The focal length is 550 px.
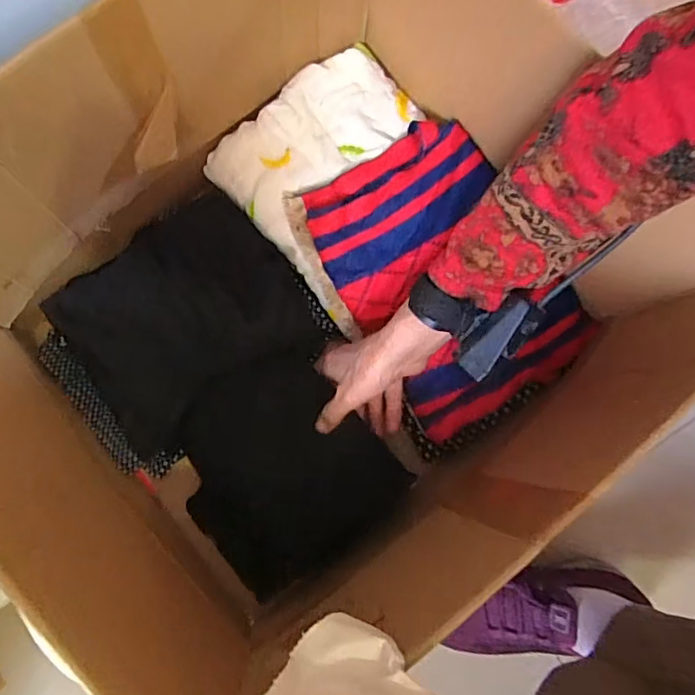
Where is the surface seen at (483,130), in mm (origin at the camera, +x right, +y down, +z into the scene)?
(126, -205, 518)

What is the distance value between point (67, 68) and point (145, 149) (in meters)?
0.103

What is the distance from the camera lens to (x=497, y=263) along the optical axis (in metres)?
0.383

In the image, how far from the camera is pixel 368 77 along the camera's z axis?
0.538m

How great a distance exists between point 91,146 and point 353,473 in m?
0.391

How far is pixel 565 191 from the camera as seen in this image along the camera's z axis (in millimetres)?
339

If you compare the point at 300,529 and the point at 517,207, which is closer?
the point at 517,207

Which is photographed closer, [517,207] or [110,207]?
[517,207]

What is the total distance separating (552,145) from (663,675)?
0.351 m

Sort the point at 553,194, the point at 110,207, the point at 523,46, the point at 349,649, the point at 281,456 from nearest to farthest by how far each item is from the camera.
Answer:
the point at 349,649, the point at 553,194, the point at 523,46, the point at 110,207, the point at 281,456

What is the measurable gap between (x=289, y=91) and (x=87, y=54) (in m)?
0.218

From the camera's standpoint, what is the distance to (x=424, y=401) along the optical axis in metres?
0.562

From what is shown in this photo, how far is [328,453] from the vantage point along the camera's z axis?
1.860ft

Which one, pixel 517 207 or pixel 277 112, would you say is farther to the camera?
pixel 277 112

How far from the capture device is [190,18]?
417 mm

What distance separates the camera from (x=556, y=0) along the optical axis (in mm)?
560

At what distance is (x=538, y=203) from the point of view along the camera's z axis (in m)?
0.349

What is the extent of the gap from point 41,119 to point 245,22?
0.651 ft

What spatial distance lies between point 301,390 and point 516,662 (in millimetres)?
334

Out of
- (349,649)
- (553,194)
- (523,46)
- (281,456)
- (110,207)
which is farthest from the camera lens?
(281,456)

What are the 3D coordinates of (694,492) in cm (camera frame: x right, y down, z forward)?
(37.5, 15.7, 63.2)

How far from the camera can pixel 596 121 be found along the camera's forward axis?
1.030 ft

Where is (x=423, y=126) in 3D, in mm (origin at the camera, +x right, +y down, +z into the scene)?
(73, -217, 536)
